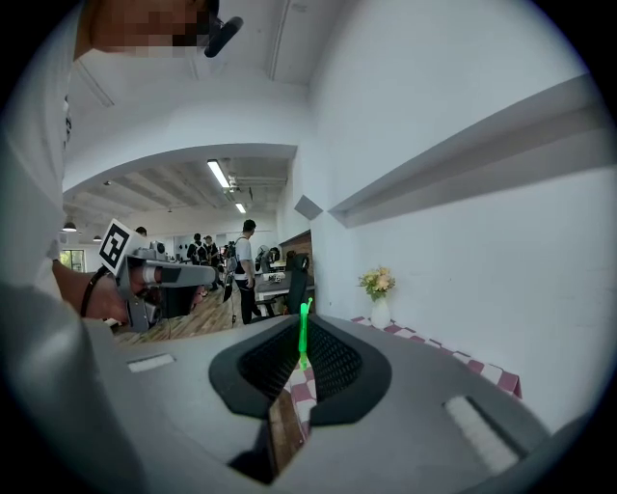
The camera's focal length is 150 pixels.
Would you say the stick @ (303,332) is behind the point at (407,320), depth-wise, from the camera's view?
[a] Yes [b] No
b

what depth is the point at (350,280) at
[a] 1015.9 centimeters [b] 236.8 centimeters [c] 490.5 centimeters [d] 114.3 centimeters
d

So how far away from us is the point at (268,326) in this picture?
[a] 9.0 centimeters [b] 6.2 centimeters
a

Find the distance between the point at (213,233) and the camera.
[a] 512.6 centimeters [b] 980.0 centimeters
a

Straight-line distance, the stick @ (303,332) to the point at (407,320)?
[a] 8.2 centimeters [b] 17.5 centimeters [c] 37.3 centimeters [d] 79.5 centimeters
d

